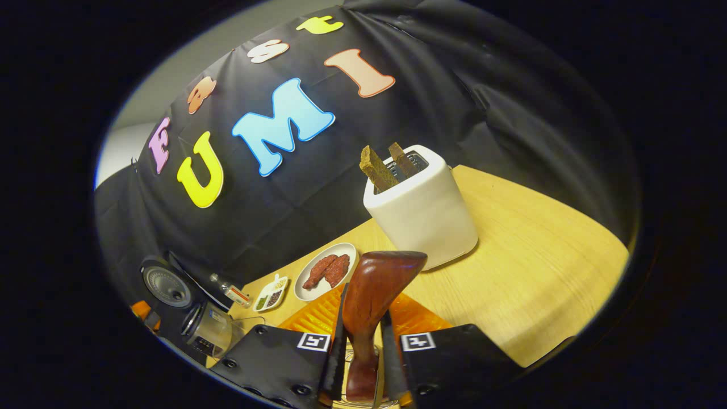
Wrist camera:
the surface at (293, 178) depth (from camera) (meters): 0.604
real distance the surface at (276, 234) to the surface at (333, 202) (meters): 0.288
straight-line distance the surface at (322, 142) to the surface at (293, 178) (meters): 0.176
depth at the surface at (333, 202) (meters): 0.643
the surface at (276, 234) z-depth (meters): 0.667
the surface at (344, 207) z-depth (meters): 0.651
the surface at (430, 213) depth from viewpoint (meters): 0.217
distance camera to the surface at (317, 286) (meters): 0.400
